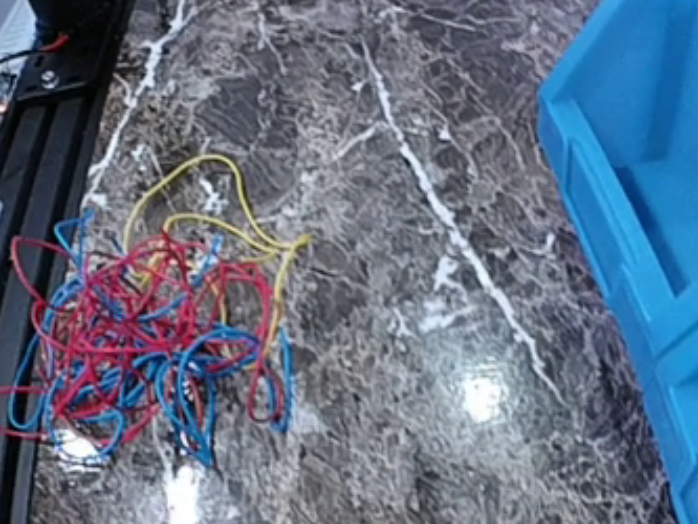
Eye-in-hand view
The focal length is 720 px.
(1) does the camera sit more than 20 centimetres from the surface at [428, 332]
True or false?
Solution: True.
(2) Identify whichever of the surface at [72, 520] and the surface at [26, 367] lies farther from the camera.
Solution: The surface at [26, 367].
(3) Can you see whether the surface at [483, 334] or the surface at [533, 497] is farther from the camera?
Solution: The surface at [483, 334].
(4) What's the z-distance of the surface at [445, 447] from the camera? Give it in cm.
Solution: 29.0 centimetres.
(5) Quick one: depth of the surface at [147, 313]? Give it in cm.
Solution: 31.4 centimetres.
